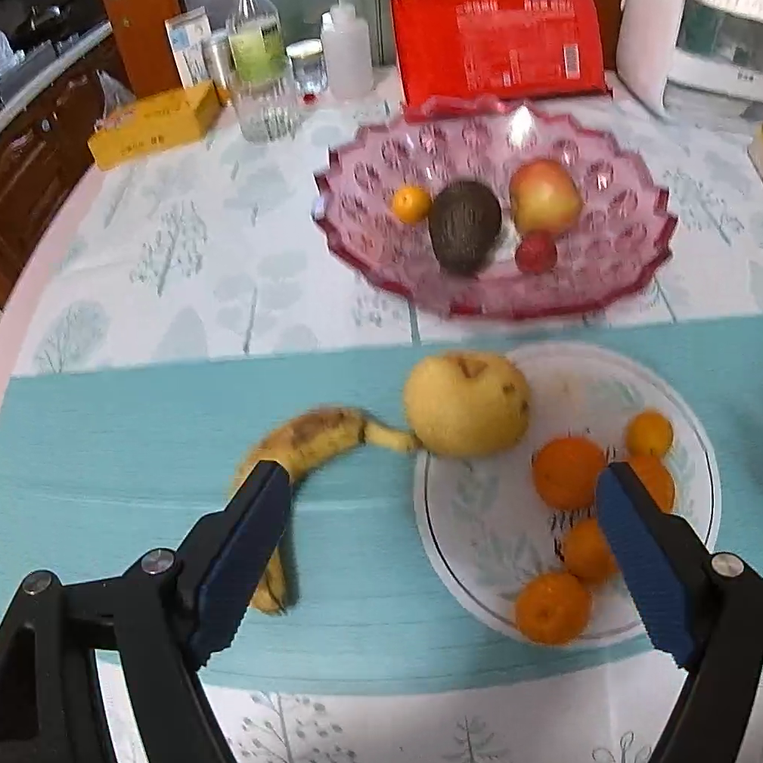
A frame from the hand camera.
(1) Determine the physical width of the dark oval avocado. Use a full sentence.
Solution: The estimated width of the dark oval avocado is 0.054 meters.
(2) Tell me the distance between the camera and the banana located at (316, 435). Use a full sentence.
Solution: The distance between the lens and the banana located at (316, 435) is 0.262 meters.
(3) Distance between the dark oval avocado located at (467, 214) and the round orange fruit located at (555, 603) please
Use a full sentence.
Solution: The Euclidean distance from the dark oval avocado located at (467, 214) to the round orange fruit located at (555, 603) measures 0.265 meters.
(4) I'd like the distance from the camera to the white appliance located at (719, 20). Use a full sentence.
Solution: The scene depth at the white appliance located at (719, 20) is 0.391 meters.
